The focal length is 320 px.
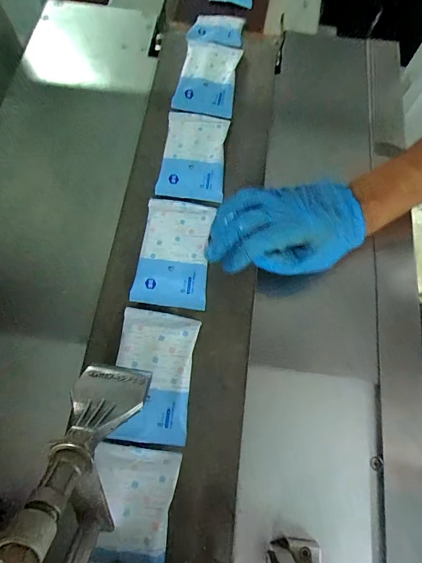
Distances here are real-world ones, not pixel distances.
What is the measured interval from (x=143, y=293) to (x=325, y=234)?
0.208 m

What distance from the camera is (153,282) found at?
1.213ft

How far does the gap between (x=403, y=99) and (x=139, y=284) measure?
542 millimetres

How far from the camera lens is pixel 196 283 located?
373 mm

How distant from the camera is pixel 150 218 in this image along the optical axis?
396mm

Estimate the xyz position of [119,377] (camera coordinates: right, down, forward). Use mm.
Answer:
(-64, 67, 223)

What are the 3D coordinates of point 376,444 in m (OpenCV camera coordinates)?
(0.176, 0.174, 0.340)

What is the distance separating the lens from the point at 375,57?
528mm

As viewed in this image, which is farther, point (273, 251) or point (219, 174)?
point (219, 174)

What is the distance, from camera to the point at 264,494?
32.6 cm

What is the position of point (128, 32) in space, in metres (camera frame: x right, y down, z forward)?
(-0.128, -0.386, 0.495)

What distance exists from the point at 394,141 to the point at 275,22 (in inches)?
13.16

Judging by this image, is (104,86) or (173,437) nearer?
(173,437)

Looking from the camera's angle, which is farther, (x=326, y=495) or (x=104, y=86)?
(x=104, y=86)

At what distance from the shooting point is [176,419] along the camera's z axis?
1.064 feet

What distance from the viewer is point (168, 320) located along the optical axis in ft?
1.174

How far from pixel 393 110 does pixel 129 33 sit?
18.21 inches

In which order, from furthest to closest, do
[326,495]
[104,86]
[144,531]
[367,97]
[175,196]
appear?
[367,97] > [104,86] > [175,196] > [326,495] > [144,531]

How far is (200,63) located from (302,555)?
0.604 meters

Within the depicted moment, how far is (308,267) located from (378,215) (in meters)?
0.100

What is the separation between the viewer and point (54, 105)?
462 millimetres

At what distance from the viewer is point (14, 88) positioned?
1.412ft

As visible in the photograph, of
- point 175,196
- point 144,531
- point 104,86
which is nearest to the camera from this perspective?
point 144,531
